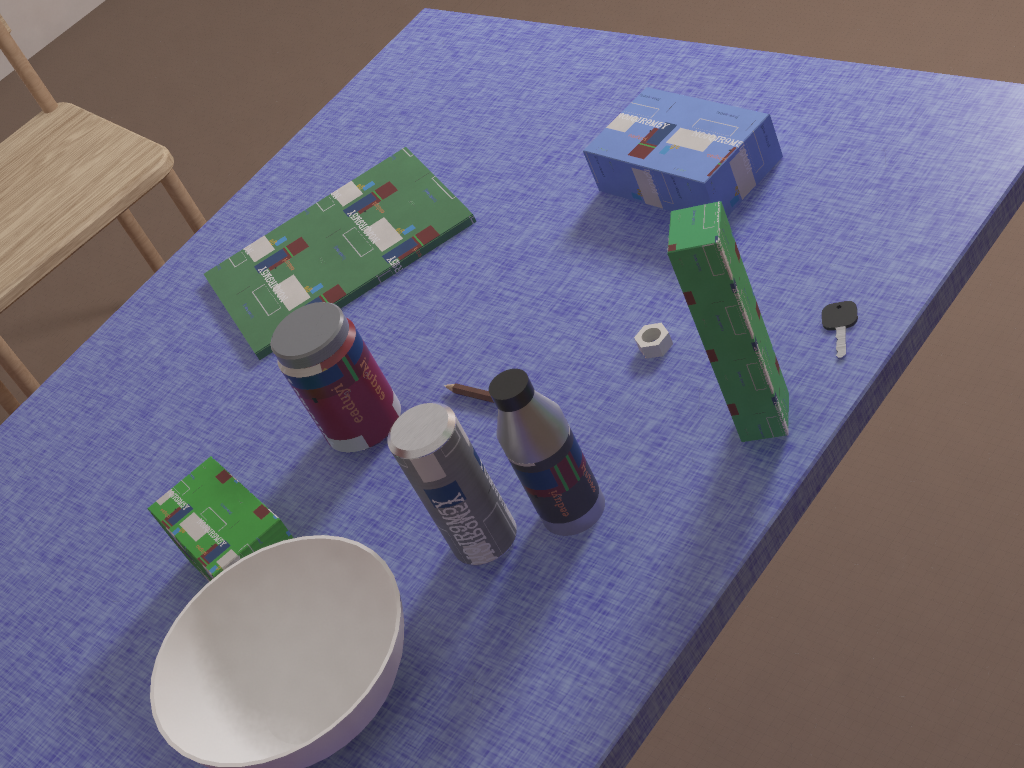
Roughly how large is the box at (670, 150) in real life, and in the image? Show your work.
True size ≈ 16.0 cm
Opposite edges: (598, 135), (766, 172)
Size in the image = √((766 - 598)² + (172 - 135)²) = 172 px
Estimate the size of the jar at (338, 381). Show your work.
True size ≈ 13.1 cm
Opposite edges: (293, 311), (378, 442)
Size in the image = √((378 - 293)² + (442 - 311)²) = 156 px
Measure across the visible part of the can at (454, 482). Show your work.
True size ≈ 5.2 cm
Opposite edges: (422, 502), (483, 466)
Size in the image = √((483 - 422)² + (502 - 466)²) = 71 px
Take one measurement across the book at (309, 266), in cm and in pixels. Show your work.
True size ≈ 24.4 cm
Opposite edges: (232, 316), (441, 182)
Size in the image = √((441 - 232)² + (316 - 182)²) = 248 px
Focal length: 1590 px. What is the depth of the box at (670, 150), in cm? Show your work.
Depth = focal length × true size / size in the image = 1590 × 16.0 / 172 = 147.9 cm
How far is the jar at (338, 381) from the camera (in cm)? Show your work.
Depth = focal length × true size / size in the image = 1590 × 13.1 / 156 = 133.5 cm
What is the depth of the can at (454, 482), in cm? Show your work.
Depth = focal length × true size / size in the image = 1590 × 5.2 / 71 = 116.5 cm
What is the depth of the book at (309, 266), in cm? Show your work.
Depth = focal length × true size / size in the image = 1590 × 24.4 / 248 = 156.4 cm
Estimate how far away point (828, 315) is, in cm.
126.0
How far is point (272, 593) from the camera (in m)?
1.22
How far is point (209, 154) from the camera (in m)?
3.45
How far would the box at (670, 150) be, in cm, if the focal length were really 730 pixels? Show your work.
Depth = focal length × true size / size in the image = 730 × 16.0 / 172 = 67.9 cm
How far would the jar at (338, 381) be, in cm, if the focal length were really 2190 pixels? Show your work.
Depth = focal length × true size / size in the image = 2190 × 13.1 / 156 = 183.9 cm
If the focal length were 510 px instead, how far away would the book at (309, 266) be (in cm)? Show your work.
Depth = focal length × true size / size in the image = 510 × 24.4 / 248 = 50.2 cm
